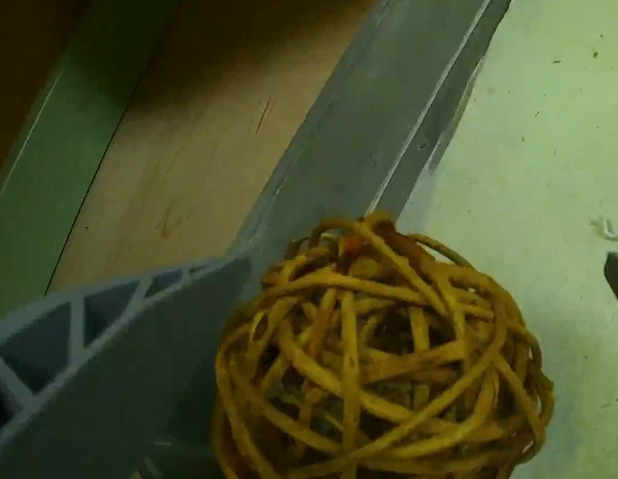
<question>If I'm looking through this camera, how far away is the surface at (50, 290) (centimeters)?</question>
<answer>around 37.0 cm</answer>
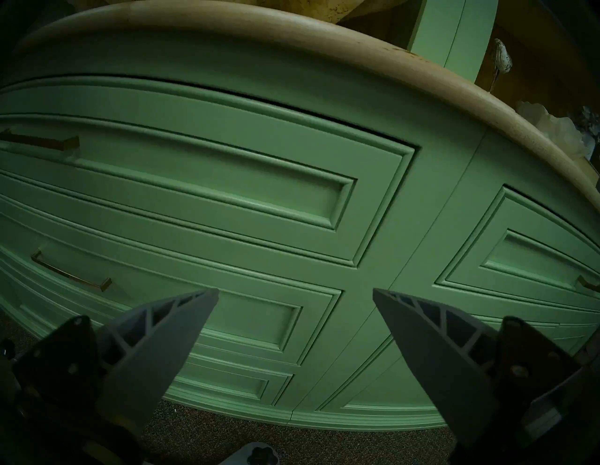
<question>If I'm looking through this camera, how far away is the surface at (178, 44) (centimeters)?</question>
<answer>around 14.4 cm</answer>
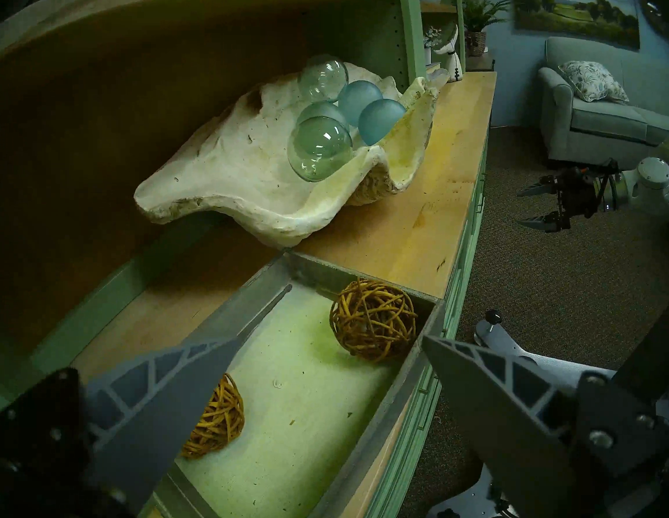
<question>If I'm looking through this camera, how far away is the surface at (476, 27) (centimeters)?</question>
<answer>around 172.7 cm</answer>
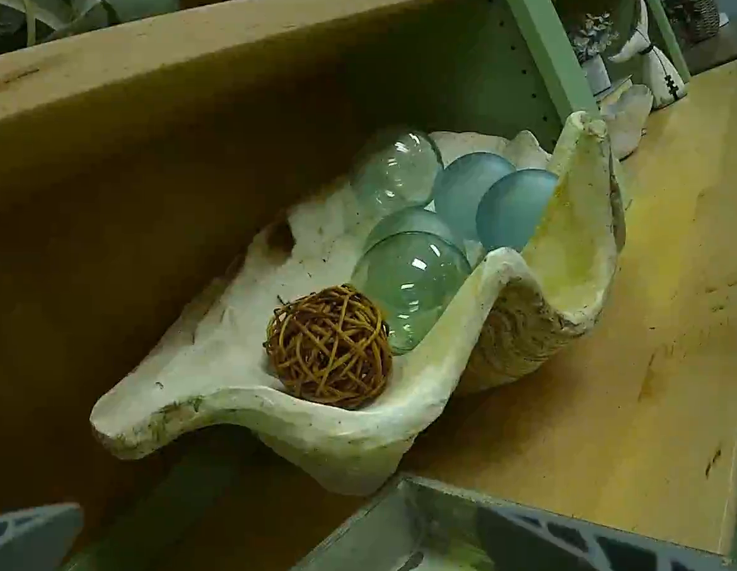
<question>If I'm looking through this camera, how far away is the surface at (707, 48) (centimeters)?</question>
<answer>around 201.5 cm</answer>
